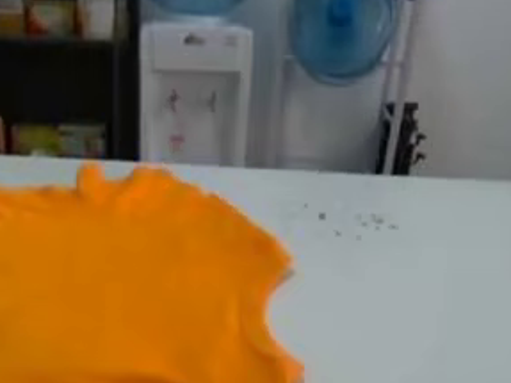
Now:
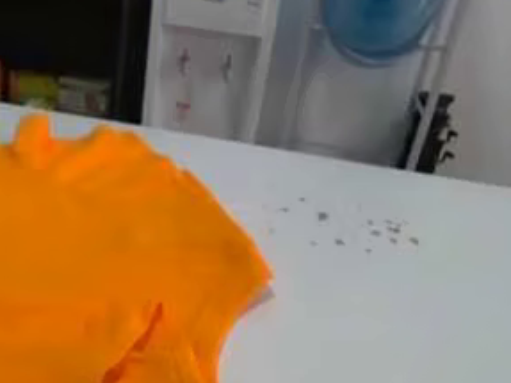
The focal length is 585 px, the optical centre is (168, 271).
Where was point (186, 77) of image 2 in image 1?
[177, 114]
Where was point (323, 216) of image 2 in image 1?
[322, 216]
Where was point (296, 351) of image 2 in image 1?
[321, 305]
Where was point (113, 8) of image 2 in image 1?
[105, 60]
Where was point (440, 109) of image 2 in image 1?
[407, 116]
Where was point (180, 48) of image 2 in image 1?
[169, 89]
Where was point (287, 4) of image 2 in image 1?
[260, 40]
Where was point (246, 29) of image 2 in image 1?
[226, 66]
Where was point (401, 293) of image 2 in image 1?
[387, 262]
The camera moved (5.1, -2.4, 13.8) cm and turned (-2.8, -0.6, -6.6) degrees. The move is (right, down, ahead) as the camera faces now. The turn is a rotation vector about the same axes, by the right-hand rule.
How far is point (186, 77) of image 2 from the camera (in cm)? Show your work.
In image 1: (177, 114)
Lens distortion: small
With the camera's turn undone = (177, 114) rotated by (2.8, 0.6, 6.6) degrees = (203, 85)
Shift in x = 203 - 186 = 17 px
Pixels from centre = 203 - 168 = 35 px
Depth = (focal length × move right - pixels from centre × move ahead) / shift = (585 × 5.1 - 35 × 13.8) / 17 = (2983.5 - 483) / 17 = 2500.5 / 17 = 147.1 cm
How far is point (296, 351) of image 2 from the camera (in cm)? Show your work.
In image 1: (321, 305)
Lens distortion: small
With the camera's turn undone = (321, 305) rotated by (2.8, 0.6, 6.6) degrees = (324, 294)
Shift in y = 294 - 351 = -57 px
Pixels from centre = 294 - 271 = 23 px
Depth = (focal length × move down - pixels from centre × move ahead) / shift = (585 × (-2.4) - 23 × 13.8) / (-57) = (-1404 - 317.4) / (-57) = -1721.4 / (-57) = 30.2 cm
